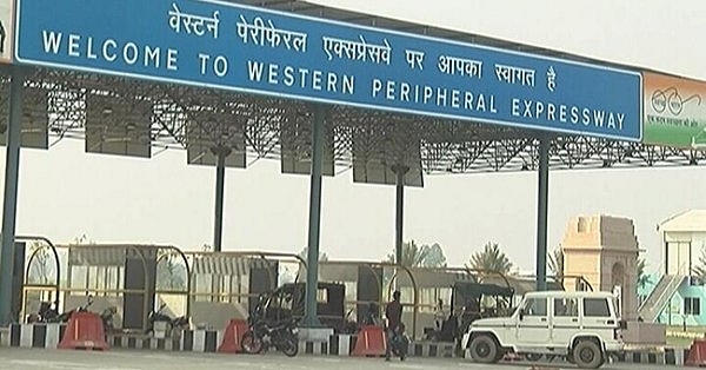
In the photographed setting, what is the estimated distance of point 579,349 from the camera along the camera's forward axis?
96.0 feet

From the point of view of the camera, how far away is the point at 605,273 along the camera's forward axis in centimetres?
5938

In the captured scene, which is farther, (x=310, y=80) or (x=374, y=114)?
(x=374, y=114)

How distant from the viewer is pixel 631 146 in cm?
4047

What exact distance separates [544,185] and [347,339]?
7.20 metres

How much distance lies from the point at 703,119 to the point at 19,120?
1759 centimetres

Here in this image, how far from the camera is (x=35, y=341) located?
94.0ft

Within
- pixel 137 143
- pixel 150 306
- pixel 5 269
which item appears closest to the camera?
pixel 5 269

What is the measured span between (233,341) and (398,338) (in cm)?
347

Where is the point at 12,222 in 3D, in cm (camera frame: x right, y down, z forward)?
(-637, 69, 2780)

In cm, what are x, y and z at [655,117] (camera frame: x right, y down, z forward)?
(735, -164, 3609)

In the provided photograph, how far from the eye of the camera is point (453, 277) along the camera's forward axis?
39.7 m

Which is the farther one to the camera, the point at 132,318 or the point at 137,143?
the point at 137,143

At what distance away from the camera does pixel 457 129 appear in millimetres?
41188

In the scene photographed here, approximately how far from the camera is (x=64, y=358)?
24.8 meters

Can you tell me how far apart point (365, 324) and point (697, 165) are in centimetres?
1173

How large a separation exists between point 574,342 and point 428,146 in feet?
53.1

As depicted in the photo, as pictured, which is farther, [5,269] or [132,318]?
[132,318]

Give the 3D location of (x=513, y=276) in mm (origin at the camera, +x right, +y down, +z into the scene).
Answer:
(4678, 2656, 43312)

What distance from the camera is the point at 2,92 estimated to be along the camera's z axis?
36.9 meters

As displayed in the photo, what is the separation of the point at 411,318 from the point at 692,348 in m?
7.04

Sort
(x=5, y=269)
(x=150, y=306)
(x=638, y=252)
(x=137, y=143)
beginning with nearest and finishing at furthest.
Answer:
(x=5, y=269)
(x=150, y=306)
(x=137, y=143)
(x=638, y=252)

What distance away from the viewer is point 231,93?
32125mm
